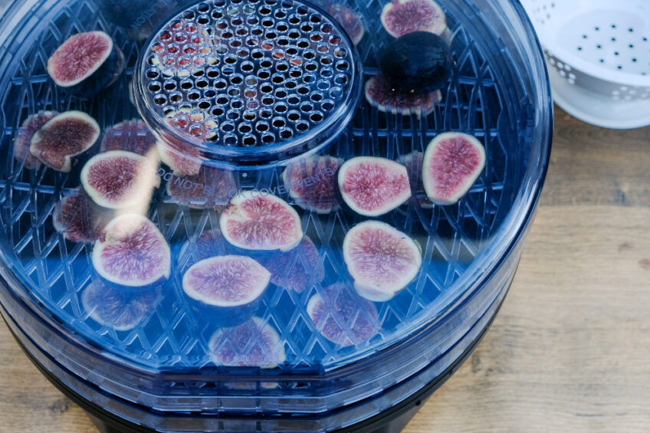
[request] Can u tell how long the halved fig at (225, 281) is
Answer in inches. A rough figure will do.
[reply] 2 inches
[request] For a 0.7 inches opening, is the whole dark purple fig at (417, 63) narrow enough? True or false?
[reply] false
[request] Is the halved fig at (225, 281) more than 0.5 inches in width? True or false?
[reply] true
[request] What distance is the halved fig at (225, 281) from the camera at? Answer in inches. A rough figure will do.
[reply] 28 inches
